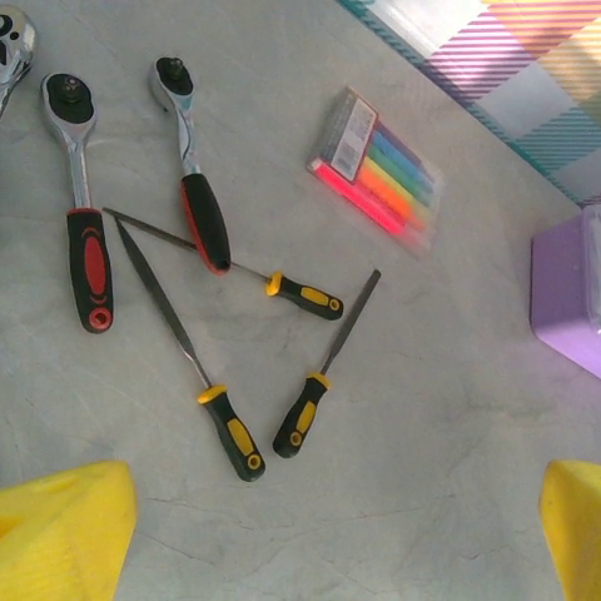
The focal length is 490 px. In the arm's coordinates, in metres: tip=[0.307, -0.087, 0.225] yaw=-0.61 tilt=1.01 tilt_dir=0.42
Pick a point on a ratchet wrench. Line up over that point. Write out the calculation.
Ratchet wrench: pixel (66, 99)
Spot straight below the gripper: (74, 489)
Gap right in the picture ≈ -0.043 m
Gap up in the picture ≈ 0.204 m
Picture right, in the arm's axes = (cos(yaw), sin(yaw)) = (cos(-0.61), sin(-0.61)) = (0.820, -0.573)
Picture up, in the arm's axes = (-sin(yaw), cos(yaw)) = (0.573, 0.820)
Move = gap right × picture right + gap up × picture up = -0.043 × (0.820, -0.573) + 0.204 × (0.573, 0.820) = (0.082, 0.192) m
Goal = tip + move = (0.307, -0.087) + (0.082, 0.192) = (0.389, 0.105) m
Length of the move = √(0.082² + 0.192²) = 0.209 m
Lined up before the move (within 0.02 m)? 0.209 ≥ 0.02, so no
